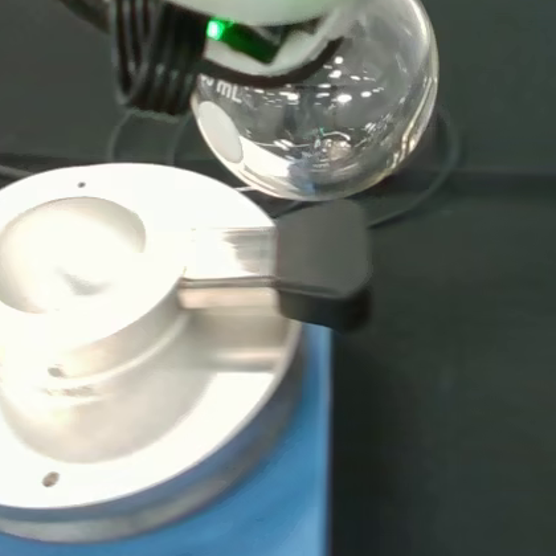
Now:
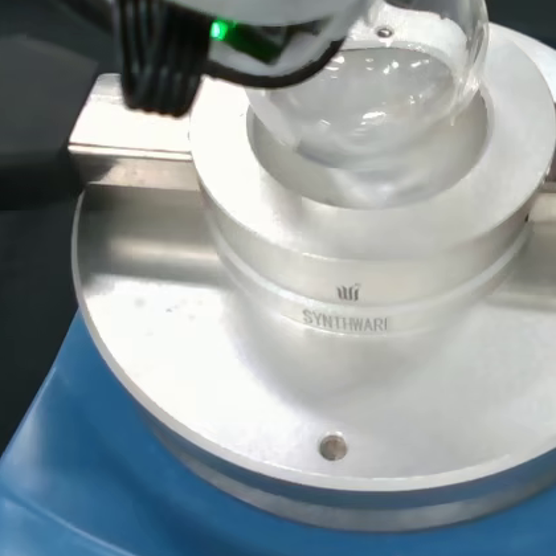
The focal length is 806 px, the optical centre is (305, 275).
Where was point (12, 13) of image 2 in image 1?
out of view
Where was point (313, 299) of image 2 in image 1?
[35, 380]
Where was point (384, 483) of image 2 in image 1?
[84, 498]
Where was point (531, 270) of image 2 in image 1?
[198, 340]
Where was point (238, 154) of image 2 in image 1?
out of view
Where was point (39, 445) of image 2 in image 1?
out of view
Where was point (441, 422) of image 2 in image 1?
[128, 452]
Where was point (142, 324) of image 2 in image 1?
out of view
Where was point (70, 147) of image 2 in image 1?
out of view
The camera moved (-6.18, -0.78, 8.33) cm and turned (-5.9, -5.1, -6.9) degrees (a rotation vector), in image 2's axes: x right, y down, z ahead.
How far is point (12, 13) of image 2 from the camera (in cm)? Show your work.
Same point in image 1: out of view, so can't triangulate
Depth by eye ~ 38.0 cm
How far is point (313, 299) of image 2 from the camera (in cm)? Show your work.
Same point in image 1: (35, 380)
Lens distortion: small
With the camera's turn undone = (35, 380) rotated by (5.9, 5.1, 6.9) degrees = (109, 267)
Disparity in x = 109 - 313 = -204 px
Pixels from centre = 109 - 305 = -196 px
Depth = (focal length * move right - pixels from centre * move ahead) / disparity = (806 * (-6.18) - (-196) * 8.33) / (-204) = (-4981.08 - (-1632.68)) / (-204) = -3348.4 / (-204) = 16.4 cm
